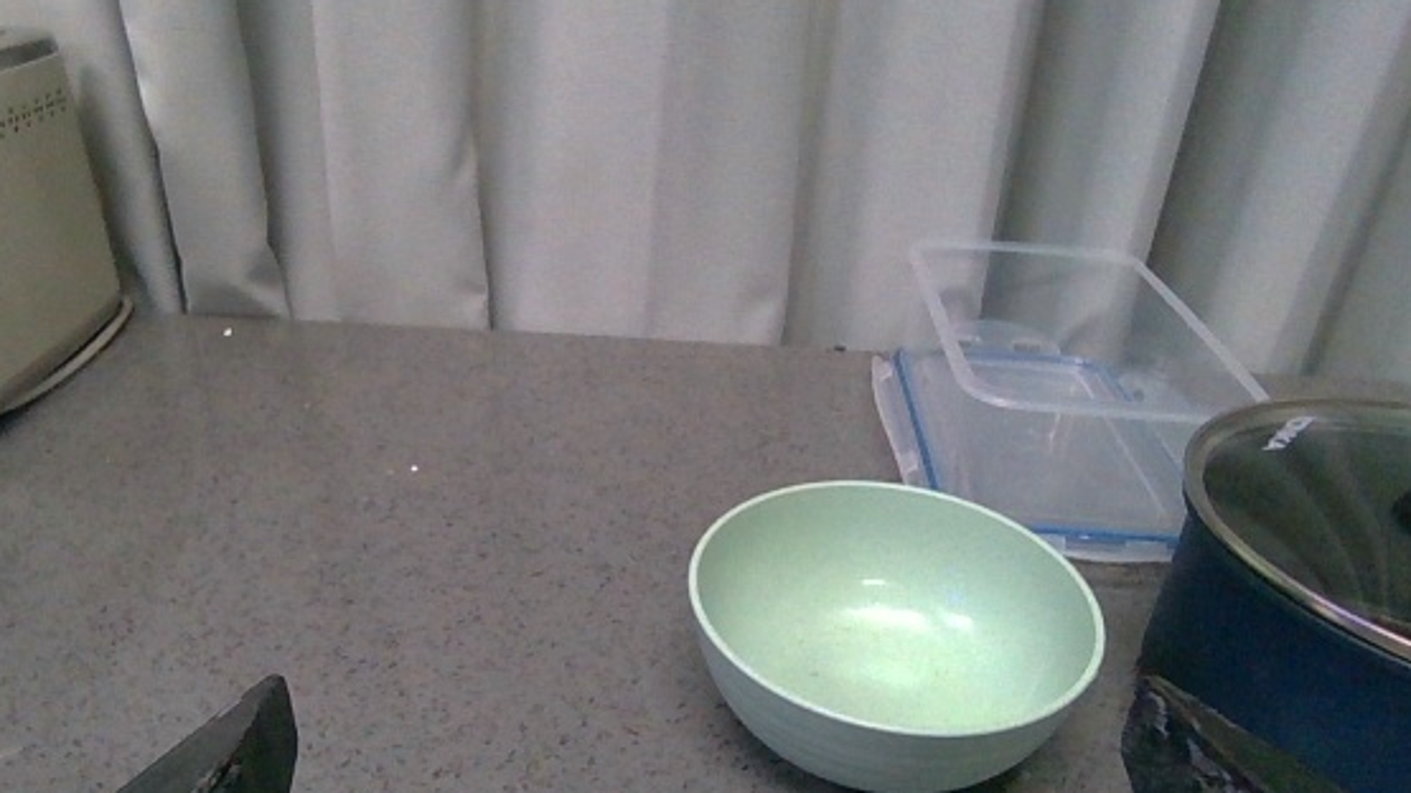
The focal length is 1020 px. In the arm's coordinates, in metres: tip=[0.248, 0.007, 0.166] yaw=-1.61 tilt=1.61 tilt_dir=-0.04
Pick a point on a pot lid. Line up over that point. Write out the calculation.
Pot lid: at (1302, 486)
Spot straight below the gripper: below the image
Offset right in the image ≈ 0.241 m
Offset up in the image ≈ 0.241 m
Image right, in the arm's axes = (cos(yaw), sin(yaw)) = (cos(-1.61), sin(-1.61)) = (-0.039, -0.999)
Image up, in the arm's axes = (-sin(yaw), cos(yaw)) = (0.999, -0.039)
Move = offset right × image right + offset up × image up = 0.241 × (-0.039, -0.999) + 0.241 × (0.999, -0.039) = (0.231, -0.250) m
New position = tip + move = (0.248, 0.007) + (0.231, -0.250) = (0.479, -0.243) m
Distance to move = √(0.231² + (-0.250)²) = 0.340 m
Lined up before moving (within 0.02 m)? 0.340 ≥ 0.02, so no
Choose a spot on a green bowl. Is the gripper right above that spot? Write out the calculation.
Green bowl: at (901, 641)
Spot straight below the gripper: below the image
Offset right in the image ≈ 0.104 m
Offset up in the image ≈ 0.241 m
Image right, in the arm's axes = (cos(yaw), sin(yaw)) = (cos(-1.61), sin(-1.61)) = (-0.039, -0.999)
Image up, in the arm's axes = (-sin(yaw), cos(yaw)) = (0.999, -0.039)
Move = offset right × image right + offset up × image up = 0.104 × (-0.039, -0.999) + 0.241 × (0.999, -0.039) = (0.237, -0.113) m
New position = tip + move = (0.248, 0.007) + (0.237, -0.113) = (0.485, -0.106) m
Distance to move = √(0.237² + (-0.113)²) = 0.263 m
Lined up (within 0.02 m)? 0.263 ≥ 0.02, so no
